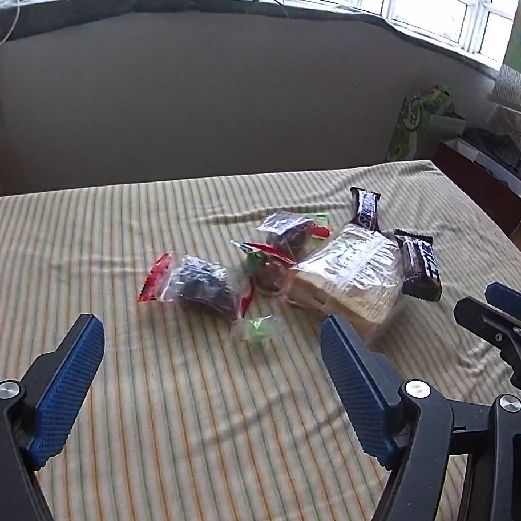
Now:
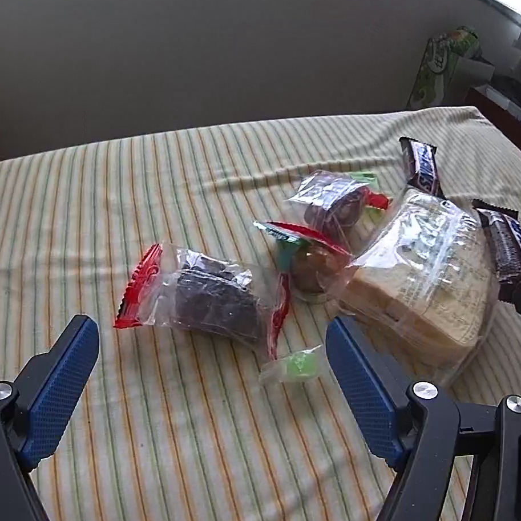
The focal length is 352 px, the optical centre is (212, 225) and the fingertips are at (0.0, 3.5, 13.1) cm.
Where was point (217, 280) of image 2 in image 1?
[205, 273]
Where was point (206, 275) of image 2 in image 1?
[199, 269]
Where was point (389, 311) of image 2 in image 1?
[317, 297]
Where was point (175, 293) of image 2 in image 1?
[179, 279]
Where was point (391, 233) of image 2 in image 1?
[324, 250]
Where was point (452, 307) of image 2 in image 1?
[365, 297]
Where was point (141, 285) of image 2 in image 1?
[157, 276]
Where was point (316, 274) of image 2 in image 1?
[272, 276]
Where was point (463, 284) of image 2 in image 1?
[375, 283]
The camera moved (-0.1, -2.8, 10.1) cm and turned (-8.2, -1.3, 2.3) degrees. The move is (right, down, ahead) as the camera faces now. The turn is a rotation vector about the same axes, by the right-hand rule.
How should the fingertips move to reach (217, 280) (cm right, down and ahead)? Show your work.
Match in image 1: (205, 273)
Lens distortion: small
Without the rotation = (205, 273) rotated by (8.2, 1.3, -2.3) degrees = (214, 222)
Disparity in y = 222 − 280 = -58 px
Pixels from centre = 222 − 225 = -3 px
Depth = (focal length × move down − pixels from centre × move ahead) / disparity = (352 × (-2.8) − (-3) × 10.1) / (-58) = (-985.6 − (-30.3)) / (-58) = -955.3 / (-58) = 16.5 cm
Right of the camera = (x − centre x) × depth / focal length = (217 − 212) × 16.5 / 352 = 0.2 cm
Down from the camera = (y − centre y) × depth / focal length = (280 − 225) × 16.5 / 352 = 2.6 cm
From the fingertips = (right, down, depth) − fingertips = (0.2, 2.6, 16.5) − (0.0, 3.5, 13.1) = (0.2, -0.9, 3.4) cm
Between the fingers? no
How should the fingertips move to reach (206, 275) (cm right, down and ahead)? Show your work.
Match in image 1: (199, 269)
Lens distortion: small
Without the rotation = (199, 269) rotated by (8.2, 1.3, -2.3) degrees = (208, 219)
Disparity in y = 219 − 275 = -56 px
Pixels from centre = 219 − 225 = -6 px
Depth = (focal length × move down − pixels from centre × move ahead) / disparity = (352 × (-2.8) − (-6) × 10.1) / (-56) = (-985.6 − (-60.6)) / (-56) = -925 / (-56) = 16.5 cm
Right of the camera = (x − centre x) × depth / focal length = (206 − 212) × 16.5 / 352 = -0.3 cm
Down from the camera = (y − centre y) × depth / focal length = (275 − 225) × 16.5 / 352 = 2.3 cm
From the fingertips = (right, down, depth) − fingertips = (-0.3, 2.3, 16.5) − (0.0, 3.5, 13.1) = (-0.3, -1.2, 3.4) cm
Between the fingers? no
